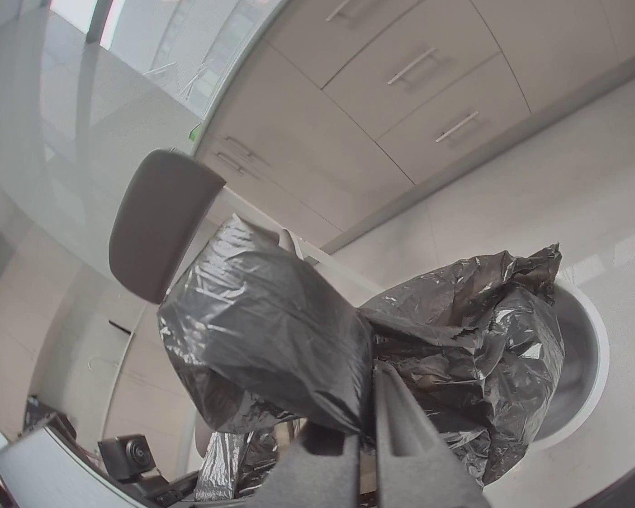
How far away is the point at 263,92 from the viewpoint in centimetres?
60.4

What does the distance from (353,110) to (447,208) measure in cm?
45.9

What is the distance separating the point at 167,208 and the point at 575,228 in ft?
3.160

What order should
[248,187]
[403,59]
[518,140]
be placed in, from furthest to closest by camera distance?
[248,187], [518,140], [403,59]

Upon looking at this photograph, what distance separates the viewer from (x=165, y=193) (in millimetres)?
498

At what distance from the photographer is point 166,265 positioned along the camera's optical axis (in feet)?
1.845

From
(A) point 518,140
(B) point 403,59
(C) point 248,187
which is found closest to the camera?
(B) point 403,59

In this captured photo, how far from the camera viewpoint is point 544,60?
0.307 meters

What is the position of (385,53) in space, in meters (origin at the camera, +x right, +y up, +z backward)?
(0.149, 0.505, -0.453)

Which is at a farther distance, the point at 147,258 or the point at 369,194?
the point at 369,194

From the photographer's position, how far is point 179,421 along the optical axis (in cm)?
169.8

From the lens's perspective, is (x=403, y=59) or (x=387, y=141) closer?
(x=403, y=59)

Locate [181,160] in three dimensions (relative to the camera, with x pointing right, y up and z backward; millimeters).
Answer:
(-315, 203, -482)

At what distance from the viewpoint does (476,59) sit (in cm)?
39.0

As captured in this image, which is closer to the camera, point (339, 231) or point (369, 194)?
point (369, 194)

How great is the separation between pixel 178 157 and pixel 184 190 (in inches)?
2.97

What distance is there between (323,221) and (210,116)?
581mm

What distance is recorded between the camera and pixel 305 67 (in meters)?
0.527

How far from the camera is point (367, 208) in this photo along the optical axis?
2.924 feet

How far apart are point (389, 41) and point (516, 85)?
1.221ft

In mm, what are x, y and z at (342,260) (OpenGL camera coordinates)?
(120, -31, -1145)

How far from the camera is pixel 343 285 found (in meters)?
1.034

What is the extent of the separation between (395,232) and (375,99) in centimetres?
52.1
